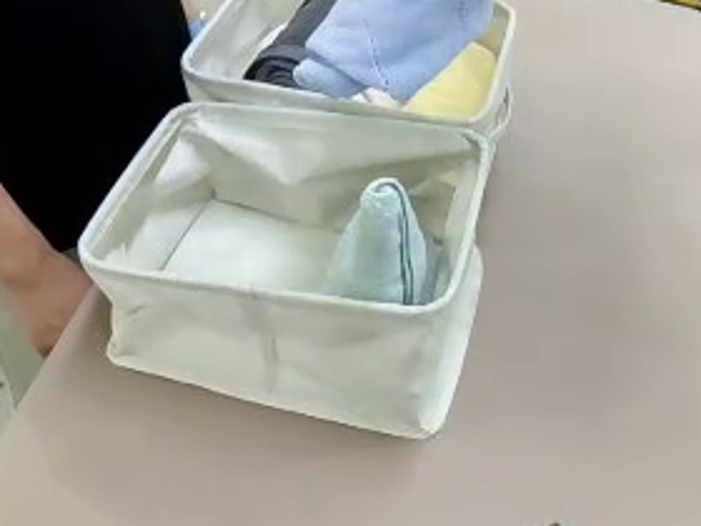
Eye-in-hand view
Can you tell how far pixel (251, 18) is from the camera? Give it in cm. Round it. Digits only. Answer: 93
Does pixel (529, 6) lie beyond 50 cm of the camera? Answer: yes
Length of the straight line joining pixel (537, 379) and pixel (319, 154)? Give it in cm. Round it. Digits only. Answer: 26
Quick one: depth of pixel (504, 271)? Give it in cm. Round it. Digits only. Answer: 81
